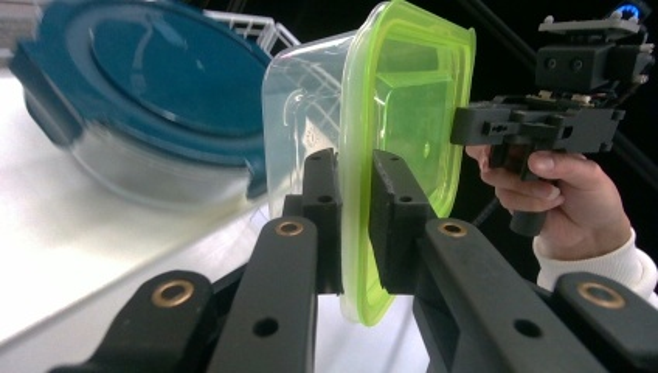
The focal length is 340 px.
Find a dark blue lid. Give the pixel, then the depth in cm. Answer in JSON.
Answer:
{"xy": [146, 86], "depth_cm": 17.6}

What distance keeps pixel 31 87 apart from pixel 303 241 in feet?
0.533

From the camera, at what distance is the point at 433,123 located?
0.213 meters

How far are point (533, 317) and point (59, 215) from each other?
1.416 ft

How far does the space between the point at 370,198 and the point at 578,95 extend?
232mm

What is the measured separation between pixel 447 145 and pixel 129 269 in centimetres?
33.9

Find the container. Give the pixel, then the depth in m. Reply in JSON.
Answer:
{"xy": [404, 109], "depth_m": 0.200}

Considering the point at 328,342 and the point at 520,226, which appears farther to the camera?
the point at 328,342

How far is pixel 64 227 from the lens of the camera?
345 mm

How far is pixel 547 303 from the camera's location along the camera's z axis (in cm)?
6.2

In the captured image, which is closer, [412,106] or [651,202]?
[412,106]

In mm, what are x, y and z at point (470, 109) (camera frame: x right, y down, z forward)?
(90, -49, 212)

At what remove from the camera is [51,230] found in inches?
13.26

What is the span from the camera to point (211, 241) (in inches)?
16.93

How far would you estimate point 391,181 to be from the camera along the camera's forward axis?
0.300 feet

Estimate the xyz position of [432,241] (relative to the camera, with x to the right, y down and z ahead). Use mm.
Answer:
(22, 12, 72)

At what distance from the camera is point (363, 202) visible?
4.22 inches

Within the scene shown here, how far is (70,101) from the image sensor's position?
144 mm

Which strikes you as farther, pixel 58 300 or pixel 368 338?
pixel 368 338
